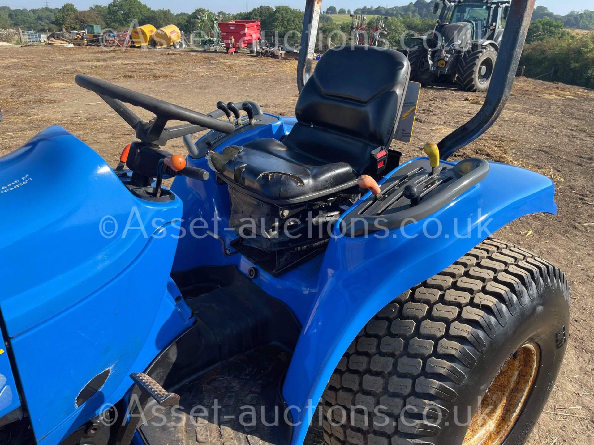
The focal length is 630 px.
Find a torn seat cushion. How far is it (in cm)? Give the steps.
Position in the image: (280, 170)
Endpoints: (210, 160), (355, 180)
Apparent span = sqrt((355 - 210)^2 + (180 - 160)^2) = 146 px
Physical span ≈ 42.8 cm
Depth = focal length * physical span / apparent span = 630 * 42.8 / 146 = 184.7 cm
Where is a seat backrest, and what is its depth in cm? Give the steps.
Position in the image: (356, 94)
Endpoints: (289, 137), (410, 70)
Apparent span = sqrt((410 - 289)^2 + (137 - 70)^2) = 138 px
Physical span ≈ 44.8 cm
Depth = focal length * physical span / apparent span = 630 * 44.8 / 138 = 204.5 cm
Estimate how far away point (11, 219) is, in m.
1.39
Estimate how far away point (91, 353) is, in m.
1.47
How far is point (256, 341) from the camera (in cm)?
190.8
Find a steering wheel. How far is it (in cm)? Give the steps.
Position in the image: (157, 108)
Endpoints: (76, 82), (231, 132)
Apparent span = sqrt((231 - 76)^2 + (132 - 82)^2) = 163 px
Physical span ≈ 42.3 cm
Depth = focal length * physical span / apparent span = 630 * 42.3 / 163 = 163.5 cm
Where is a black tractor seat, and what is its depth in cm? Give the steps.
Position in the image: (325, 129)
Endpoints: (248, 193), (407, 61)
Apparent span = sqrt((407 - 248)^2 + (193 - 61)^2) = 207 px
Physical span ≈ 65.5 cm
Depth = focal length * physical span / apparent span = 630 * 65.5 / 207 = 199.3 cm
